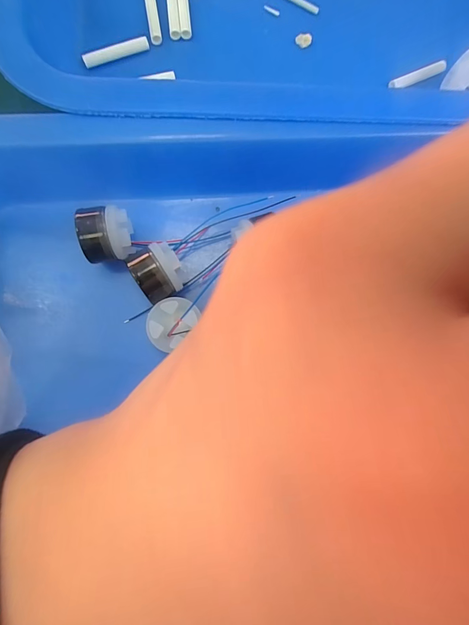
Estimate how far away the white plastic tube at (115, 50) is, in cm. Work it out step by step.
Endpoints: (83, 62), (148, 41)
Real span ≈ 3.1 cm
Apparent span = √((148 - 83)² + (62 - 41)²) = 68 px
Focal length ≈ 320 px
Distance from the camera = focal length · real span / apparent span = 320 · 3.1 / 68 = 14.6 cm
